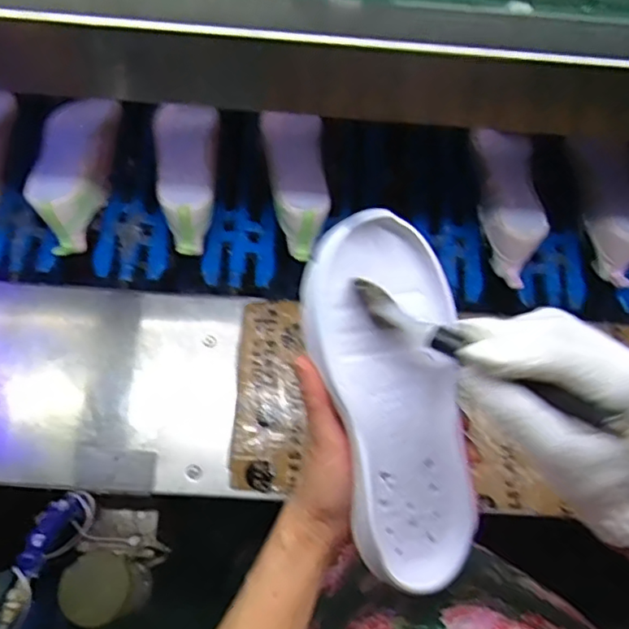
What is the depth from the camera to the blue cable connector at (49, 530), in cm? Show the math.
Edges: (79, 494), (18, 569)
Real size across the line of sight ~ 9.2 cm
Size in the image = sqrt((79 - 18)**2 + (569 - 494)**2) = 97 px
Focal length ~ 590 px
Depth = focal length * real size / size in the image = 590 * 9.2 / 97 = 56.0 cm
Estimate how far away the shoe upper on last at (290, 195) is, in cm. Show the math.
Edges: (288, 113), (305, 262)
Real size across the line of sight ~ 19.5 cm
Size in the image = sqrt((305 - 288)**2 + (262 - 113)**2) = 150 px
Depth = focal length * real size / size in the image = 590 * 19.5 / 150 = 76.7 cm
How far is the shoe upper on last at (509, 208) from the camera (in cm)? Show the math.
Edges: (487, 128), (522, 288)
Real size across the line of sight ~ 20.5 cm
Size in the image = sqrt((522 - 487)**2 + (288 - 128)**2) = 164 px
Depth = focal length * real size / size in the image = 590 * 20.5 / 164 = 73.8 cm
